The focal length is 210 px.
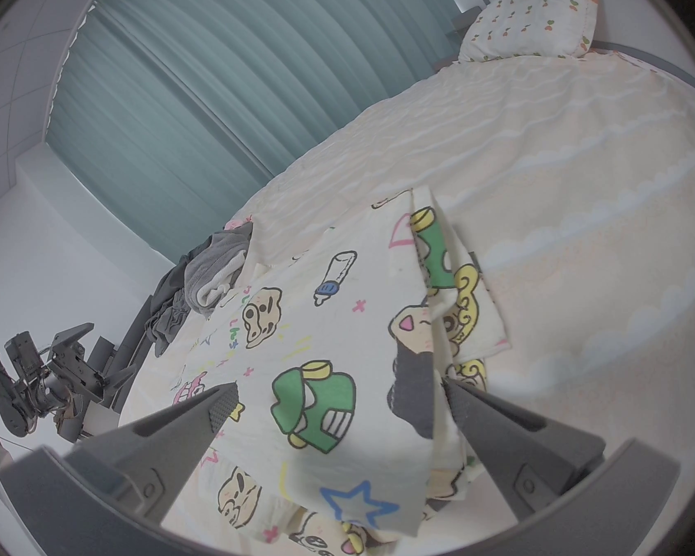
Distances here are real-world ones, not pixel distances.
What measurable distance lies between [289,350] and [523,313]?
12.6cm

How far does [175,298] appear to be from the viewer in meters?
0.550

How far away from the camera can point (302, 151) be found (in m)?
1.328

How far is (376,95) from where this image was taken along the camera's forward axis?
3.542 feet

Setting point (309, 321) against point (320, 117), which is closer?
point (309, 321)

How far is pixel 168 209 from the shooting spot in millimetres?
1509

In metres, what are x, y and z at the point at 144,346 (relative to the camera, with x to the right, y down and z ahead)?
(-1.923, 0.658, 1.443)

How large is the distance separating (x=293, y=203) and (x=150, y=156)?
181.5cm

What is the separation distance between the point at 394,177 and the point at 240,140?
1.493m

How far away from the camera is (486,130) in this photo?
0.207 m

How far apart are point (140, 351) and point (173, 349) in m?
1.843

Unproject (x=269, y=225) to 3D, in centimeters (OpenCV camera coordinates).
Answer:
(-19.3, -13.1, 49.8)

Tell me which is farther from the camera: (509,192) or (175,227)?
(175,227)

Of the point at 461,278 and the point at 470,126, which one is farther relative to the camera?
the point at 470,126

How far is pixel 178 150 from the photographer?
1.176 m

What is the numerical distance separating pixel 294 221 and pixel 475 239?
320 mm

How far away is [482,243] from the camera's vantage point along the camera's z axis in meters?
0.132

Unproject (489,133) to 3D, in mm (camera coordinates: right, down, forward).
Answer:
(175, -174, 200)

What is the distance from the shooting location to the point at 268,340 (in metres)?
0.125

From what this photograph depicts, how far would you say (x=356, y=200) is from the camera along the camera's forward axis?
0.917 feet

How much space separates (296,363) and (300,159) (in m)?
1.186

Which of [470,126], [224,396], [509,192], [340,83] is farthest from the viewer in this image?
[340,83]

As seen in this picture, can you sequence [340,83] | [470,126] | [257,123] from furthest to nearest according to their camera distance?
[257,123] > [340,83] > [470,126]
